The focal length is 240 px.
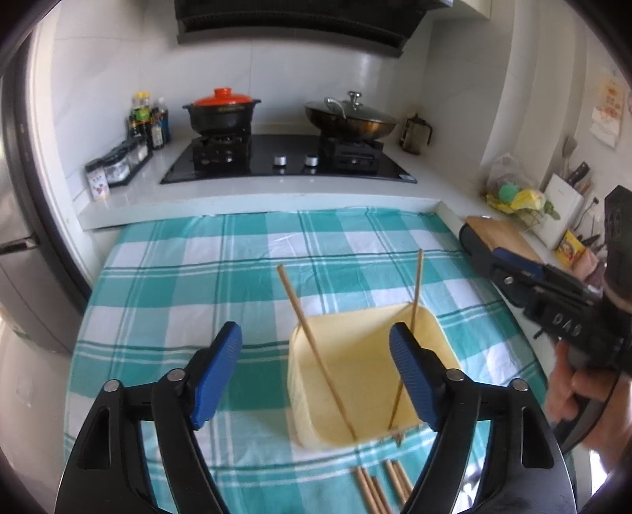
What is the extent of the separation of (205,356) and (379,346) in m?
0.24

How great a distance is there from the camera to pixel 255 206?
54.2 cm

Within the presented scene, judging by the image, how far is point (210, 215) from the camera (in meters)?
0.53

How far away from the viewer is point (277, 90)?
814mm

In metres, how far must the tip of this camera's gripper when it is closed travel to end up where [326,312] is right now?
0.26

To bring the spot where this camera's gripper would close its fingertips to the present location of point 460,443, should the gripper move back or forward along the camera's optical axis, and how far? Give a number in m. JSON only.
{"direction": "back", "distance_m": 0.089}

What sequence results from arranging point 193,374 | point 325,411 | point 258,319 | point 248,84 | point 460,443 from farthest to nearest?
point 248,84 → point 258,319 → point 325,411 → point 193,374 → point 460,443

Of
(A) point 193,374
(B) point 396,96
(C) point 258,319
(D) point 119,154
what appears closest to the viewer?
(A) point 193,374

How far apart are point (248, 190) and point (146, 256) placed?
27.3cm

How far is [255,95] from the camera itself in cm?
81.1

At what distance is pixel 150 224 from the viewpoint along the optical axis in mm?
485

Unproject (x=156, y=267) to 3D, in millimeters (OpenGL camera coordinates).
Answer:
(-306, -10, -404)

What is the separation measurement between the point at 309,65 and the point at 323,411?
1103 mm

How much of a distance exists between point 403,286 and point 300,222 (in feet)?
0.86

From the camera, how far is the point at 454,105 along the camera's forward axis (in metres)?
0.71

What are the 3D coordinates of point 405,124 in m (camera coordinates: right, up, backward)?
(0.428, 0.641, -0.957)

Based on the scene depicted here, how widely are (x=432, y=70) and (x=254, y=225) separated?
105.5 cm

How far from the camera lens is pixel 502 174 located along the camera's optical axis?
624mm

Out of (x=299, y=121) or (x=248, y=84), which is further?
(x=299, y=121)

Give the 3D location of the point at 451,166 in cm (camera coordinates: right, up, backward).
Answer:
(55.0, 38.1, -81.1)

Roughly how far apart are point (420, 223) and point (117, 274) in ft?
2.42

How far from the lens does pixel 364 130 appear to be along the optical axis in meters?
0.64

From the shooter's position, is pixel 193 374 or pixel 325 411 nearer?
pixel 193 374

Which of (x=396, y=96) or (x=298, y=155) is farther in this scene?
(x=396, y=96)

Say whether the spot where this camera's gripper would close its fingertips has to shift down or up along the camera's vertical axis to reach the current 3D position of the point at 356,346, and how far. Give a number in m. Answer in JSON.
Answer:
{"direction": "down", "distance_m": 0.066}

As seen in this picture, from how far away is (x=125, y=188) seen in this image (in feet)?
1.67

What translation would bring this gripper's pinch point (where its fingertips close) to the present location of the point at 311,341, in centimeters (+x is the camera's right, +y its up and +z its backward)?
(-0.2, -3.9, -8.8)
